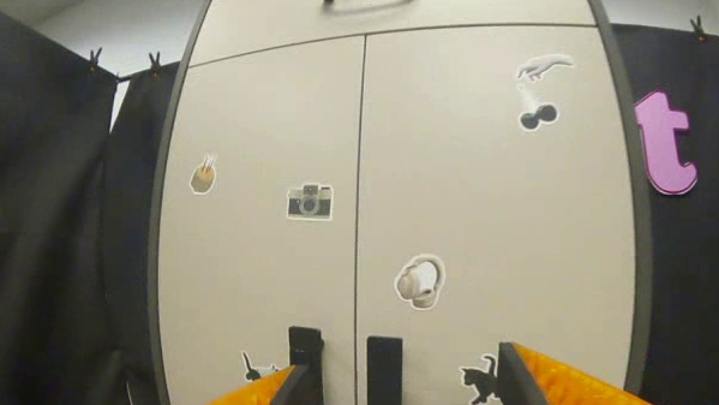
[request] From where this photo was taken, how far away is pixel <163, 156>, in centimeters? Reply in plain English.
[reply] The camera is separated from pixel <163, 156> by 43.6 centimeters.
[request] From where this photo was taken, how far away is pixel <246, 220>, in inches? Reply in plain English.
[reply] The estimated depth of pixel <246, 220> from the camera is 15.1 inches.
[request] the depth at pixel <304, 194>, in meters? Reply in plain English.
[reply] Pixel <304, 194> sits 0.368 meters from the camera.
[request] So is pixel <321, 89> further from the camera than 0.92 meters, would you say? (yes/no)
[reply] No
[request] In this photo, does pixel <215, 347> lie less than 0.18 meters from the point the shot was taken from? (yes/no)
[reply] No
